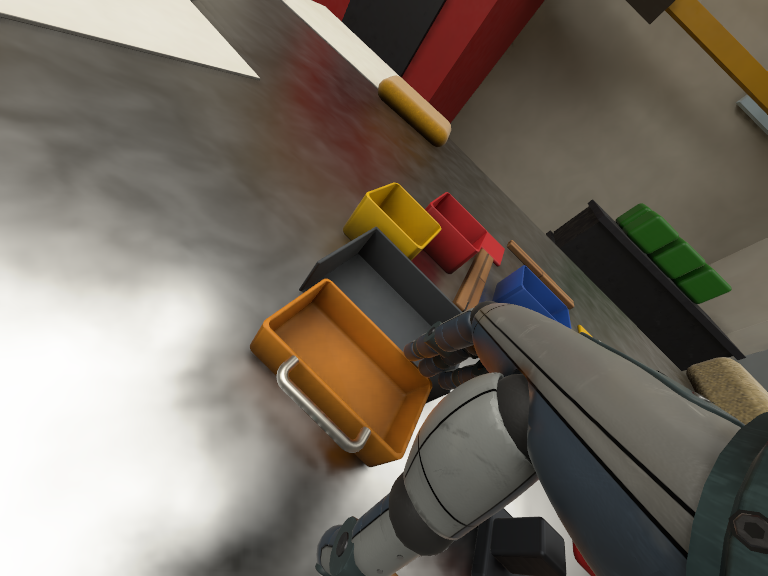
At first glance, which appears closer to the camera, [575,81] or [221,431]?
[221,431]

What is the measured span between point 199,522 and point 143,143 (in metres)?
0.270

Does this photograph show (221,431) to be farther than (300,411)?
No

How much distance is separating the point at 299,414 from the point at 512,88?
3.501m

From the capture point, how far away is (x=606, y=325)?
0.726m

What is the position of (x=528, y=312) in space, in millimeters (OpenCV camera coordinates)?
(52, 9, 101)

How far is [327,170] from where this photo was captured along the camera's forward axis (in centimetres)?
36.7

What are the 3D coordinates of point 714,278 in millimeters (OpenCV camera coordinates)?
(1930, -55, 1624)

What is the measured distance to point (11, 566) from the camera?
0.097 metres

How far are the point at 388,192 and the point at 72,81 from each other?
0.925 feet

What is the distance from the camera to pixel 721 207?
2.455 meters

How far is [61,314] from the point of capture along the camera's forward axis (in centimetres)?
14.0

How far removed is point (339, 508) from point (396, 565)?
0.089 meters

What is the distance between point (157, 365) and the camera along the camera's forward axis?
0.151 meters

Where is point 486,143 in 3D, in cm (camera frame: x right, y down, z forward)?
(111.0, -156.5, 301.3)

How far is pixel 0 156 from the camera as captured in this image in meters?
0.164

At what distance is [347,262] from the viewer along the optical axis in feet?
0.939

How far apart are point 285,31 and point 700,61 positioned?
10.876 feet

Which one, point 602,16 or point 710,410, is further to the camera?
point 602,16

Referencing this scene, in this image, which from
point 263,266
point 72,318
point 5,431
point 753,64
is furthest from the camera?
point 753,64

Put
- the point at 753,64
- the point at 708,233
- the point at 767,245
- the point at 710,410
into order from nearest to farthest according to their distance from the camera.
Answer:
the point at 710,410, the point at 753,64, the point at 767,245, the point at 708,233

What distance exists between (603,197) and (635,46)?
46.82 inches

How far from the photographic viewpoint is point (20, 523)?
0.102 m
